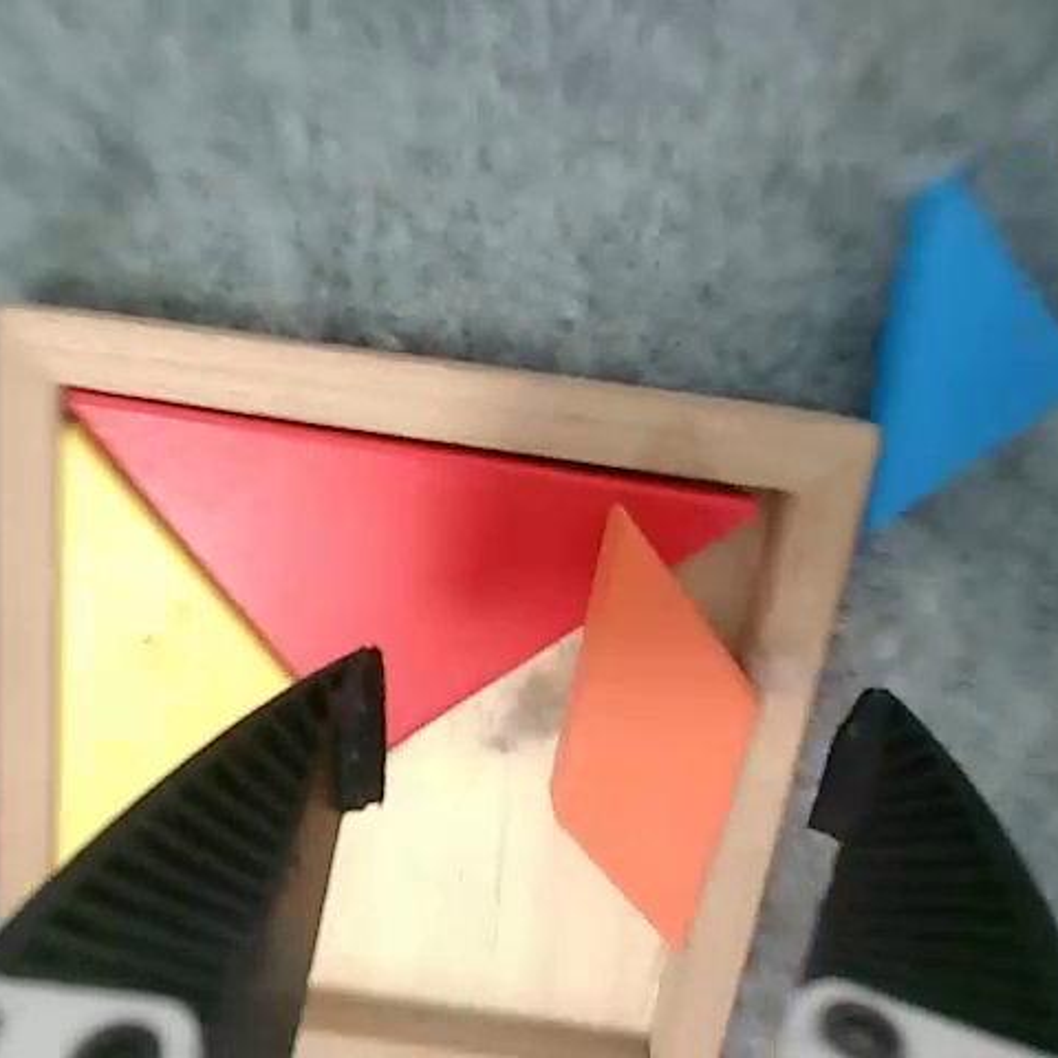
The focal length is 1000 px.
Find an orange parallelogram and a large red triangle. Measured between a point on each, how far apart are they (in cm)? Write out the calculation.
Orange parallelogram: pixel (649, 726), depth ≈ 14.3 cm
Large red triangle: pixel (380, 532), depth ≈ 14.0 cm
Offset across the image ≈ 4.7 cm
Depth offset = 14.3 - 14.0 = 0.3 cm
Straight-line distance = sqrt(offset across the image^2 + depth offset^2) = sqrt(4.7^2 + 0.3^2) = 4.7 cm
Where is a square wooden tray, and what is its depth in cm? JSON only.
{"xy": [404, 386], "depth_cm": 13.6}
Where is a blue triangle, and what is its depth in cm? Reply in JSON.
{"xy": [964, 364], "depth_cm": 13.0}
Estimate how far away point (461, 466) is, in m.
0.136
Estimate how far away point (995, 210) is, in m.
0.133
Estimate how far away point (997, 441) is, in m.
0.132
